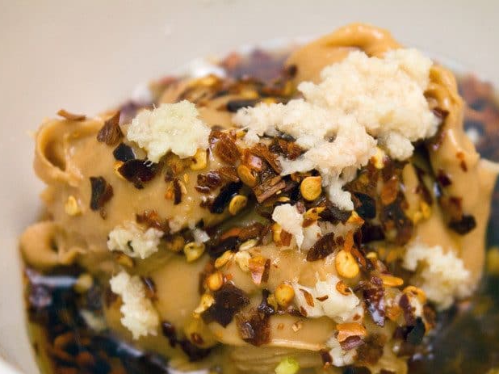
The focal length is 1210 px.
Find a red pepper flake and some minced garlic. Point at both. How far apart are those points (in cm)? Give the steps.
Red pepper flake: pixel (257, 322), depth ≈ 15.8 cm
Minced garlic: pixel (350, 116), depth ≈ 16.1 cm
Difference in the image plane ≈ 3.0 cm
Depth difference = 16.1 - 15.8 = 0.3 cm
Straight-line distance = √(difference in the image plane² + depth difference²) = √(3.0² + 0.3²) = 3.0 cm
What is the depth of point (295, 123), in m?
0.16
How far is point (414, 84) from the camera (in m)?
0.17
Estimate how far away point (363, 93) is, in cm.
16.5
